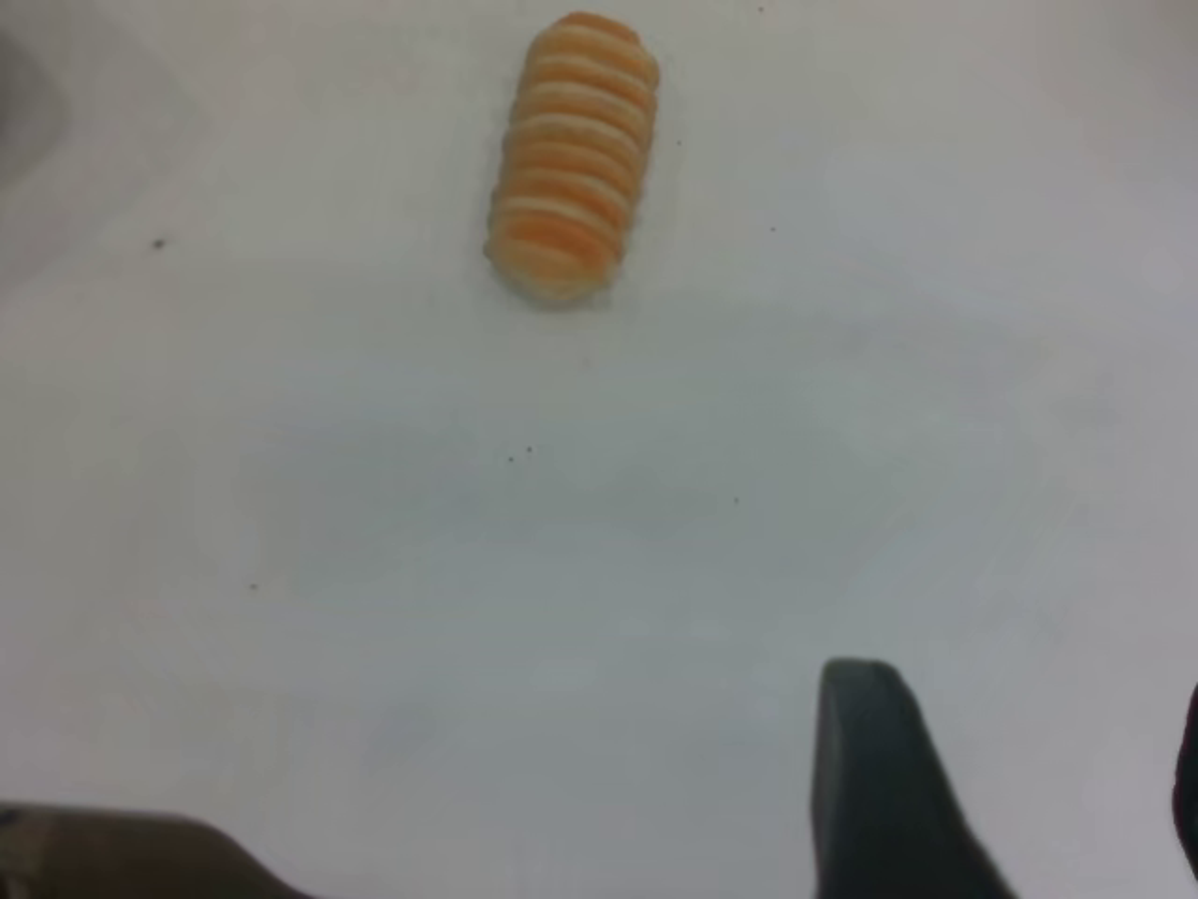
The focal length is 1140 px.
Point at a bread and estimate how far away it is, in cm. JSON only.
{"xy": [581, 135], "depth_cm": 49.0}
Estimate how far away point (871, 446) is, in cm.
47.4
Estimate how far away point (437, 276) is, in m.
0.509
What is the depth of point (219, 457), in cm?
46.8
